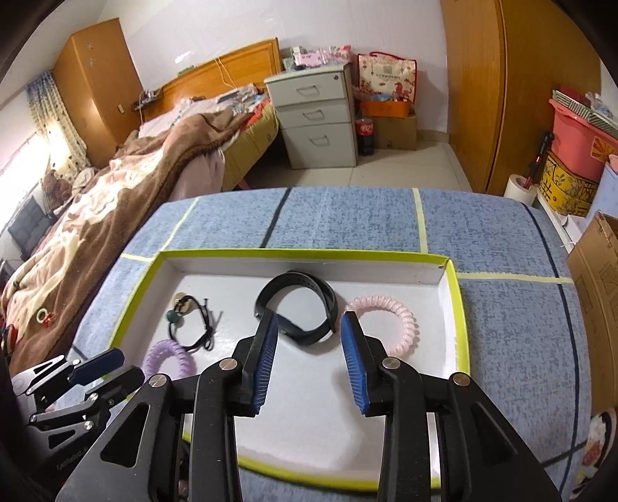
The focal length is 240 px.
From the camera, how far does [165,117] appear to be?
1346 millimetres

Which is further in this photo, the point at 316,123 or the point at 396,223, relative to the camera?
the point at 316,123

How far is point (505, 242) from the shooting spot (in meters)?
0.175

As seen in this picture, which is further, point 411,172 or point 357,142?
point 357,142

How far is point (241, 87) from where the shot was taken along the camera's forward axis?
119.3 cm

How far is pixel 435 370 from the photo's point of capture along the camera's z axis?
0.427ft

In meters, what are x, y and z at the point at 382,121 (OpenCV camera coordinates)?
(0.438, -0.803, 1.171)

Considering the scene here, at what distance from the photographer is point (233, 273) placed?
0.712 ft

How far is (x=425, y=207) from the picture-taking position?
0.737 ft

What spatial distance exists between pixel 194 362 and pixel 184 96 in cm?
204.6

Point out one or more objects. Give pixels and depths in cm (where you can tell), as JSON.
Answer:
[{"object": "purple coil bracelet", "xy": [167, 353]}, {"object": "pink coil bracelet", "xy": [390, 320]}, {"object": "black wristband", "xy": [297, 313], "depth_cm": 18.2}, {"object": "brown blanket", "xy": [115, 192]}, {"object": "teal bead", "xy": [172, 316], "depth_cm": 19.2}]

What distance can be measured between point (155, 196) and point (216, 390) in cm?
67.2

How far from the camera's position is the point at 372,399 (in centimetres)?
6.5

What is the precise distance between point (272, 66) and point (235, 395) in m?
1.661

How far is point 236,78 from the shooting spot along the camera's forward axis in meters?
1.227

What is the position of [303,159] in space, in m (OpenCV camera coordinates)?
(-0.025, -0.570, 1.275)

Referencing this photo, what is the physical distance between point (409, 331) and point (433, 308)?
0.031 meters

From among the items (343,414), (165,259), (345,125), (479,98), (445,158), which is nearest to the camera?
(343,414)
